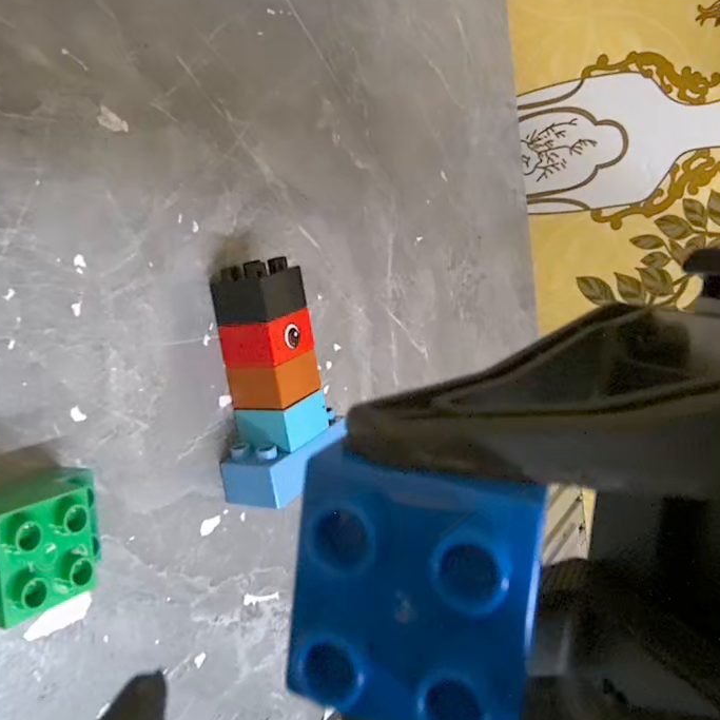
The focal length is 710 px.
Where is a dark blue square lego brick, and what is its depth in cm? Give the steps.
Location: (414, 603)
Edges: (295, 590), (533, 618)
Size in pixels = sqrt((533 - 295)**2 + (618 - 590)**2) = 240 px
Actual size ~ 3.2 cm
Depth = focal length * actual size / size in pixels = 710 * 3.2 / 240 = 9.5 cm
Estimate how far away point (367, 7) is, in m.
0.47
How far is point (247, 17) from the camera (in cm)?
36.7
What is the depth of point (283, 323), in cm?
32.6
